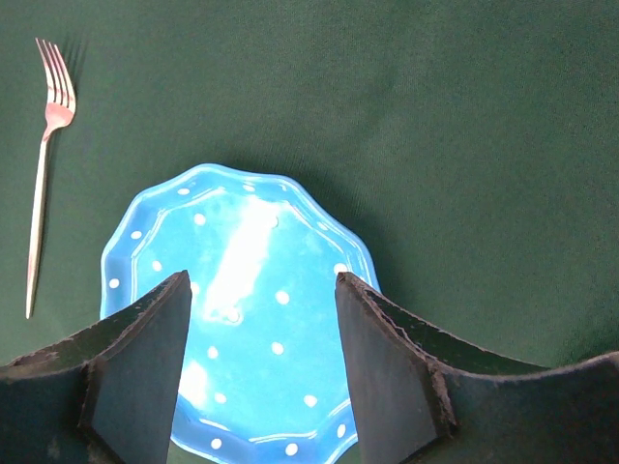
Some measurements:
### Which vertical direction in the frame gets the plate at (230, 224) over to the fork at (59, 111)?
up

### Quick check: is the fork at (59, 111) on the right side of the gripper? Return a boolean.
false

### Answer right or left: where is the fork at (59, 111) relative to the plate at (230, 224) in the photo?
left

